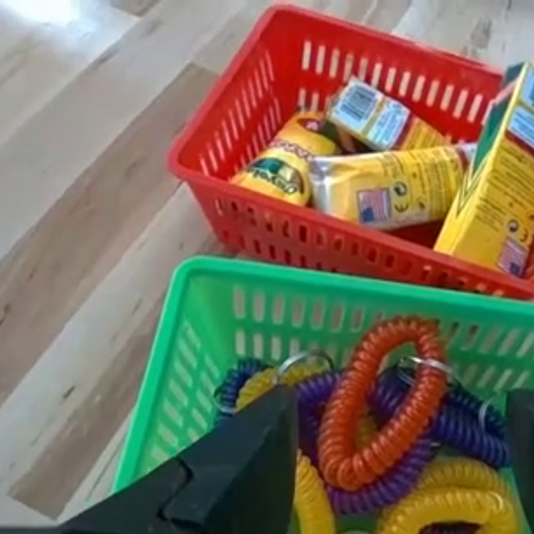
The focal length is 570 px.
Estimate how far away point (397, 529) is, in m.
0.172
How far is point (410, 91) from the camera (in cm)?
27.0
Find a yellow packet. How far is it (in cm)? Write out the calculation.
Location: (388, 191)
Endpoints: (313, 197), (459, 184)
Apparent span = sqrt((459 - 313)^2 + (197 - 184)^2) = 147 px
True span: about 6.1 cm
Distance = focal length * true span / apparent span = 570 * 6.1 / 147 = 23.7 cm
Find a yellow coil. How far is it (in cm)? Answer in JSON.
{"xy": [461, 494], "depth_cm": 17.7}
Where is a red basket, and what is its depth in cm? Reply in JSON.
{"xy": [299, 58], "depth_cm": 27.1}
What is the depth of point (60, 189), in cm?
26.2
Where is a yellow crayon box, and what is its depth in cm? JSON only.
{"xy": [531, 121], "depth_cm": 23.0}
